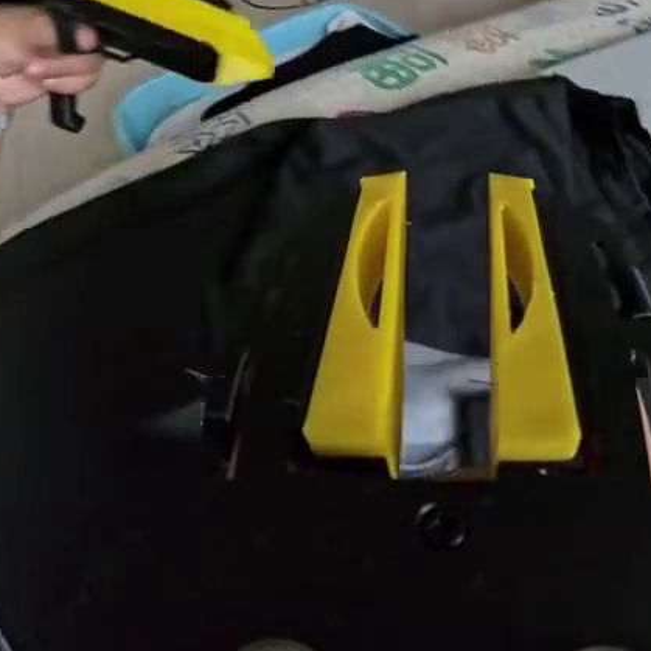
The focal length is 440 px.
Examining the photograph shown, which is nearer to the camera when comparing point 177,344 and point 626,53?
point 177,344

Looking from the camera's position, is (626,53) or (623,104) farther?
(626,53)

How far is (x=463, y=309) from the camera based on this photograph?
11.47 inches

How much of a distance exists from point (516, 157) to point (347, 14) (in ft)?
2.578

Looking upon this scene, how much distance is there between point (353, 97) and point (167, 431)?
1.165 ft

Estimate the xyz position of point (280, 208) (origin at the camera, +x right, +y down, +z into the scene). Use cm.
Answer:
(-3.7, -8.8, 33.7)

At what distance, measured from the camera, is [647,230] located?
11.31 inches

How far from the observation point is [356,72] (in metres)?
0.441

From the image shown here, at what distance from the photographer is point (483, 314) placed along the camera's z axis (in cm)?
28.7

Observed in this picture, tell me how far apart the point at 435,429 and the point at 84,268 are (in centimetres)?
29.0

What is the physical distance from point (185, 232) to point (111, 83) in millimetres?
1411

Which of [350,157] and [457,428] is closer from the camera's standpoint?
[457,428]

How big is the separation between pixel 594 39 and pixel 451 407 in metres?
0.543

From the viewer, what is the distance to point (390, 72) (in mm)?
434

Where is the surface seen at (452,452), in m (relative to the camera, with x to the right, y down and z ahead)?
(0.073, 0.081, 0.264)

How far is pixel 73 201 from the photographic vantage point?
395 millimetres

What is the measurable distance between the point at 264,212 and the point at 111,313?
140mm

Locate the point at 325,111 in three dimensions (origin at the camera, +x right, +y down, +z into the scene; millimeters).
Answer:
(-8, -214, 414)

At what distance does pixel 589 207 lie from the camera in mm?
309

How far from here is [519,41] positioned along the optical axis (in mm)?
447

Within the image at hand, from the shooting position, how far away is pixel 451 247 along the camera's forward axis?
306 mm
